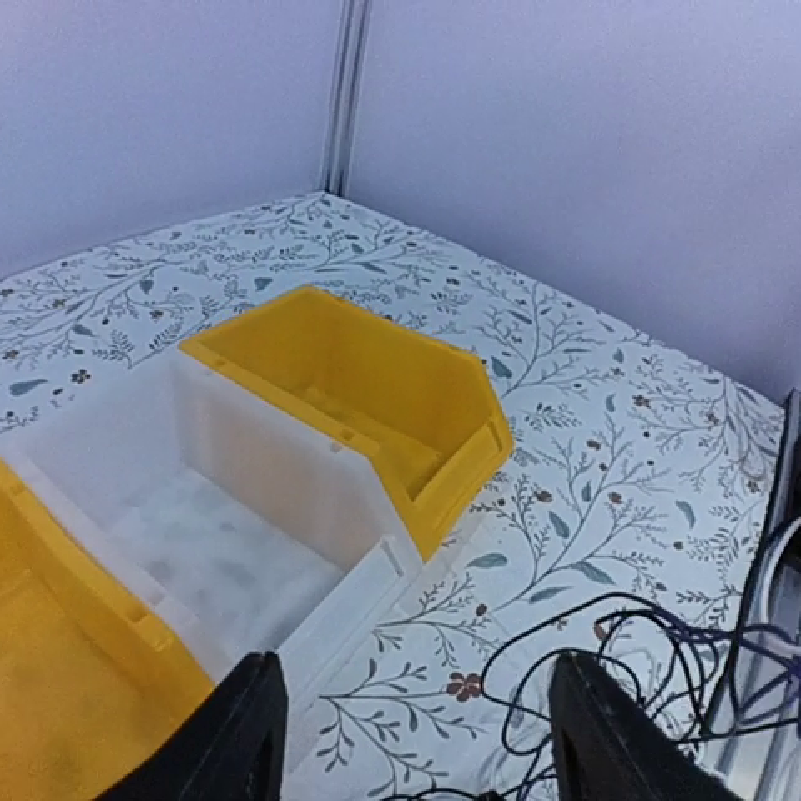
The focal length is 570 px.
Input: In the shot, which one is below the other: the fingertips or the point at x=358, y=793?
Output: the point at x=358, y=793
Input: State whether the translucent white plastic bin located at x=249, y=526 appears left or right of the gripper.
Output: left
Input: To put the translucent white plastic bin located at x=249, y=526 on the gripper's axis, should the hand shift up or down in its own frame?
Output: down
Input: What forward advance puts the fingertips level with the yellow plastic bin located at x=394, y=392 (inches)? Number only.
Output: 11.3
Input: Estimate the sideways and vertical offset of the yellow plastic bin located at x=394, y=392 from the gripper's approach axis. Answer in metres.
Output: left by 0.017, then down by 0.079
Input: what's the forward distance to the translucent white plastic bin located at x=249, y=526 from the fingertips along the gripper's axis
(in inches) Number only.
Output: 7.2
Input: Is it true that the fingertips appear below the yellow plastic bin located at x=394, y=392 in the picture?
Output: yes
